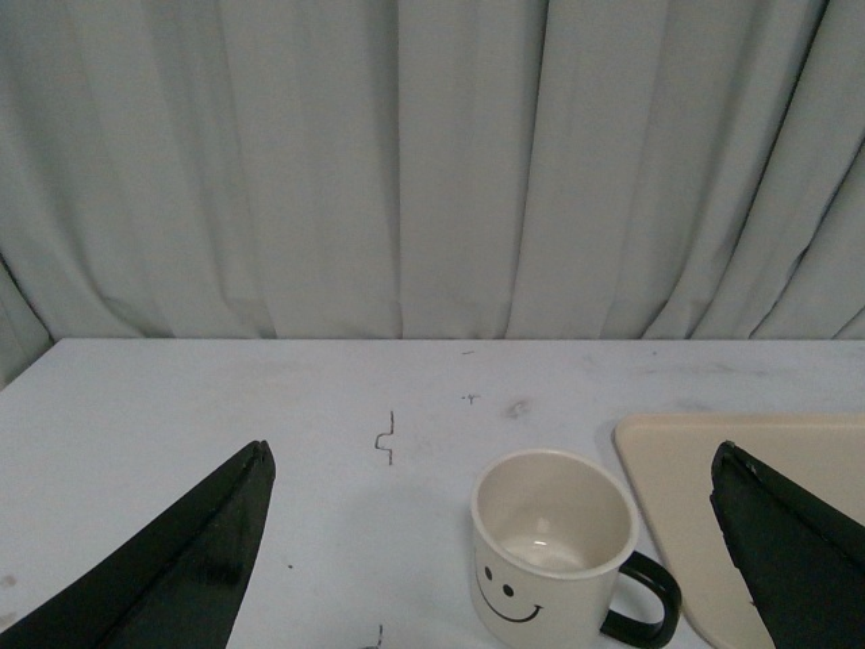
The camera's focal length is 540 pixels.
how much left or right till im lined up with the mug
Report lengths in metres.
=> From here, 0.080 m right.
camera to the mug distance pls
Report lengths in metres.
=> About 0.387 m.
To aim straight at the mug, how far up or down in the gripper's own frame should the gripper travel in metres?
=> I'd say 0.259 m down.
